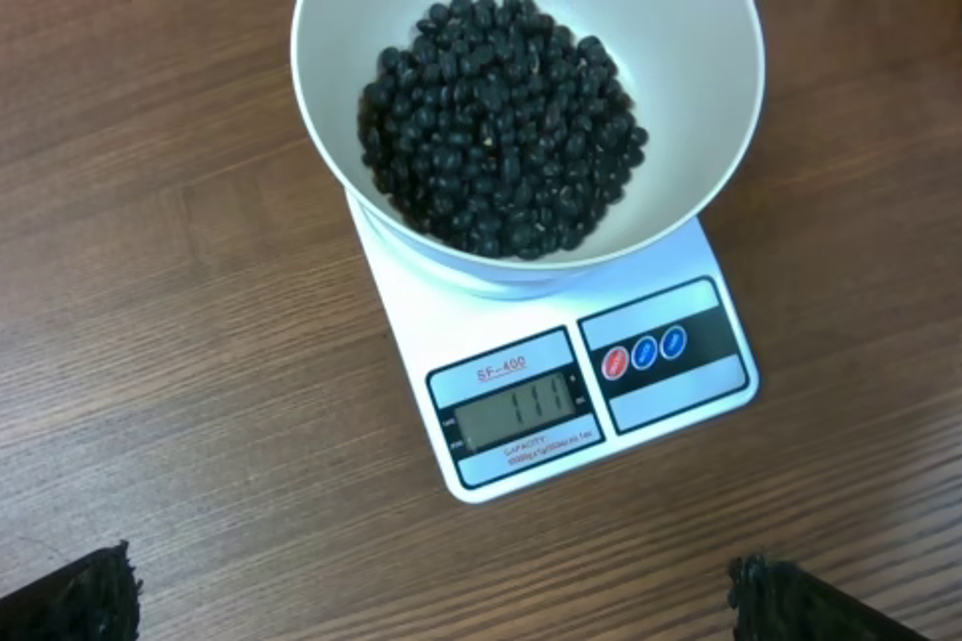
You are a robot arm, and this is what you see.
1. Tell me which way, left or right, the TCP should go for the bowl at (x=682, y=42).
Right
2. need to line the fingers up with the scale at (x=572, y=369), which way, left or right?
Right
3. Depth of the scale from the viewer?
292 mm
